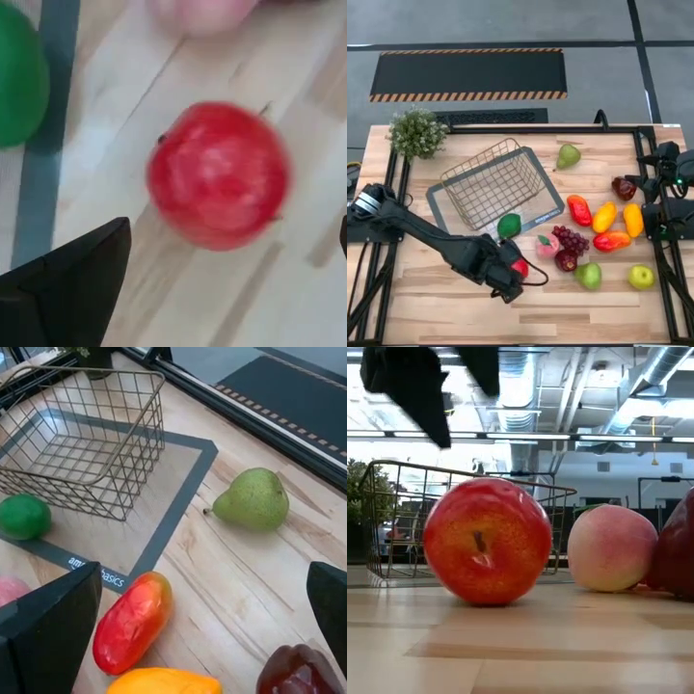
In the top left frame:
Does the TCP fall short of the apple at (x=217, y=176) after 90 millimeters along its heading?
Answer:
nope
